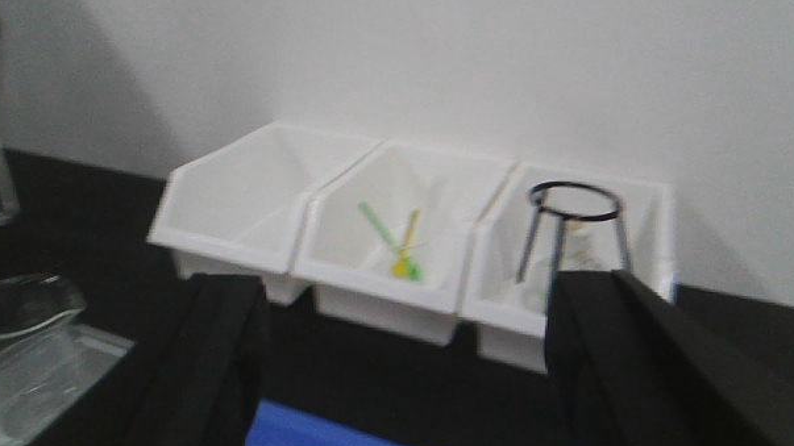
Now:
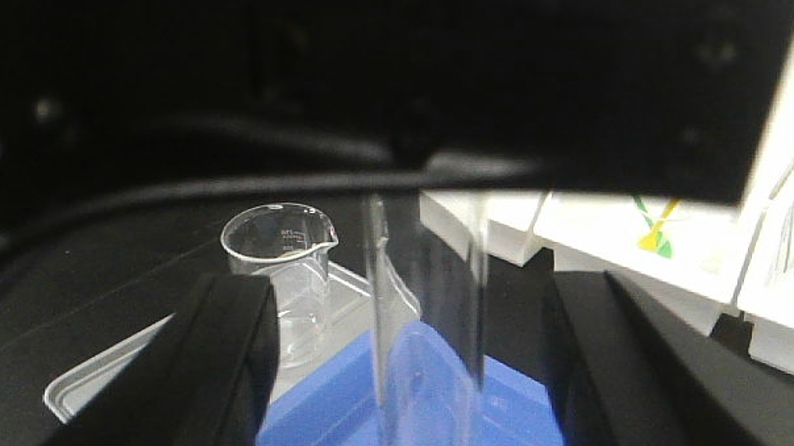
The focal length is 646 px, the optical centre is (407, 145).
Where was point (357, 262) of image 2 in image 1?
[122, 326]
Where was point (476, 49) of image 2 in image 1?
out of view
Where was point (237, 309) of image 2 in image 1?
on the gripper
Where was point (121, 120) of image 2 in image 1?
out of view
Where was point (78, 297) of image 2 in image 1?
out of view
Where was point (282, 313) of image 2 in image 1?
[23, 390]
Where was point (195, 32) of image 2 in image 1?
out of view
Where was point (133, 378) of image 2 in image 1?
on the gripper
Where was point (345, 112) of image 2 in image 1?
out of view
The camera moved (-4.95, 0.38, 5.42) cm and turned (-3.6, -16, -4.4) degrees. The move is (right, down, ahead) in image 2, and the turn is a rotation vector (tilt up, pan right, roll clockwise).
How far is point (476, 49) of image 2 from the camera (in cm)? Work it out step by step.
Same point in image 1: out of view, so can't triangulate
Estimated depth ≈ 5.8 cm
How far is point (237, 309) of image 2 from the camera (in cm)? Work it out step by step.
Same point in image 1: it moves with the camera, so can't triangulate
Estimated depth ≈ 9.8 cm
